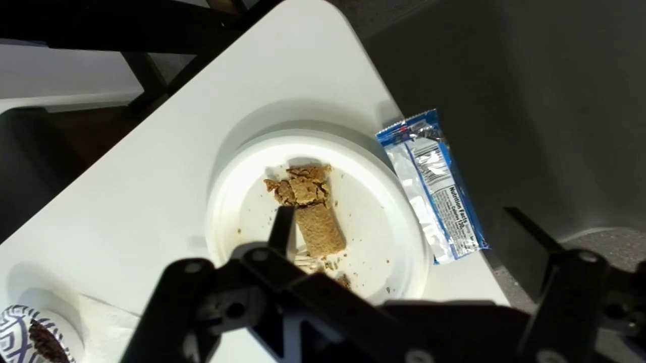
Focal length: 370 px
If I drew a straight line from the plastic pack at (x=437, y=194) to pixel (x=343, y=273), how long would it be? No need to be exact. 137 millimetres
Which has the larger distance to the camera, pixel (x=367, y=146) or the plastic pack at (x=437, y=194)? Pixel (x=367, y=146)
what's the real distance pixel (x=551, y=265) to pixel (x=357, y=345)
No need to be exact. 85 millimetres
I'd like to know the distance between pixel (x=360, y=15) and pixel (x=367, y=146). No need to be exact. 814 millimetres
Can you tell how far pixel (x=369, y=116) is from the camera? No need to be exact. 313 millimetres
